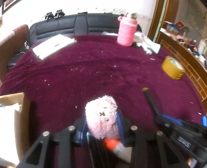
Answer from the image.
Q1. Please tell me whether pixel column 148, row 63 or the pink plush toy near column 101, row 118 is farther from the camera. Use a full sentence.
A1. In terms of distance to the camera, between pixel column 148, row 63 and the pink plush toy near column 101, row 118 the larger belongs to pixel column 148, row 63.

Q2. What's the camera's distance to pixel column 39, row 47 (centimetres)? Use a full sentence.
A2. From the viewpoint of this photo, pixel column 39, row 47 is 33.3 cm away.

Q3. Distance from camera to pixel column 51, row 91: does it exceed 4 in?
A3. yes

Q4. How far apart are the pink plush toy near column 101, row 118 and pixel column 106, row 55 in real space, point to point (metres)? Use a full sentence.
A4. The segment joining the pink plush toy near column 101, row 118 and pixel column 106, row 55 has a length of 0.264 m.

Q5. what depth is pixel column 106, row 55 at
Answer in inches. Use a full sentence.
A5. Looking through the camera, pixel column 106, row 55 is about 12.4 in away.

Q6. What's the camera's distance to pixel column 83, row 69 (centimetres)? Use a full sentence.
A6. Seen from the camera, pixel column 83, row 69 lies at a depth of 25.2 cm.

